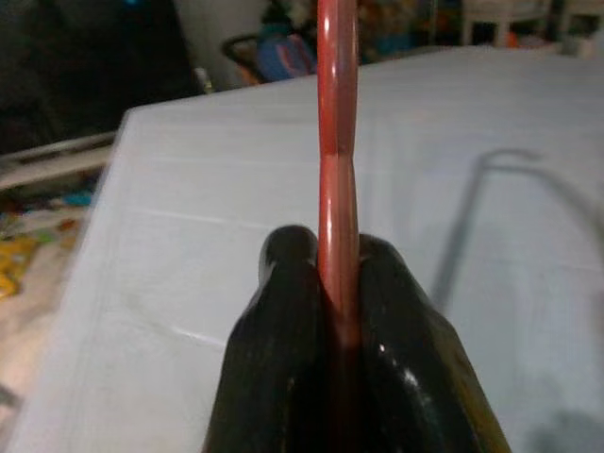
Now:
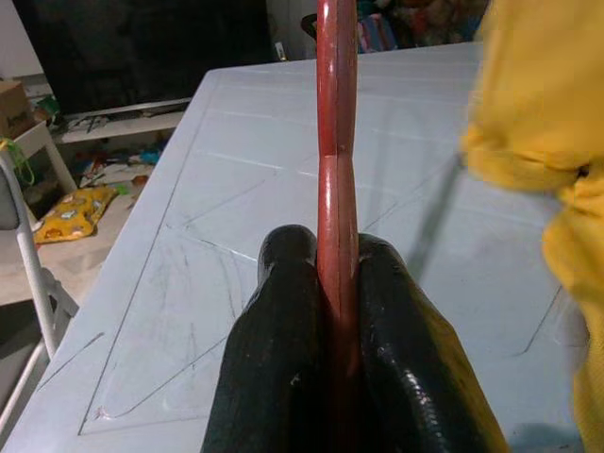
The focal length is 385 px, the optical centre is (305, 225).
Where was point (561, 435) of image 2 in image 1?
out of view
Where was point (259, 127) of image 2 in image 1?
[195, 174]
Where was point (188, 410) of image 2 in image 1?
out of view
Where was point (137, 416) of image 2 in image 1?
out of view
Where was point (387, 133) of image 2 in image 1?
hidden
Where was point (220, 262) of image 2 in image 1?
[176, 350]
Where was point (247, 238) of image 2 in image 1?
[203, 314]
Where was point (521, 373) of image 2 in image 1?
[514, 438]
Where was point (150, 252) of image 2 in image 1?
[92, 348]
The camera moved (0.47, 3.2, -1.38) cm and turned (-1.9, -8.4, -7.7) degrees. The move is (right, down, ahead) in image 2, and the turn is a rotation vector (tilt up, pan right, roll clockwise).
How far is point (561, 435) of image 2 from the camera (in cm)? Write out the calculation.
Same point in image 1: out of view, so can't triangulate
Depth: about 13.7 cm
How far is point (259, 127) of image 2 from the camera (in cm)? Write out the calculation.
Same point in image 1: (195, 174)
Lens distortion: small
Corrected for the turn = (195, 174) rotated by (1.9, 8.4, 7.7) degrees = (262, 152)
Shift in y = 152 - 127 = 25 px
Pixels from centre = 152 - 225 = -73 px
Depth = (focal length * move down - pixels from centre * move ahead) / shift = (385 * 3.2 - (-73) * (-1.38)) / 25 = (1232 - 100.74) / 25 = 1131.26 / 25 = 45.3 cm
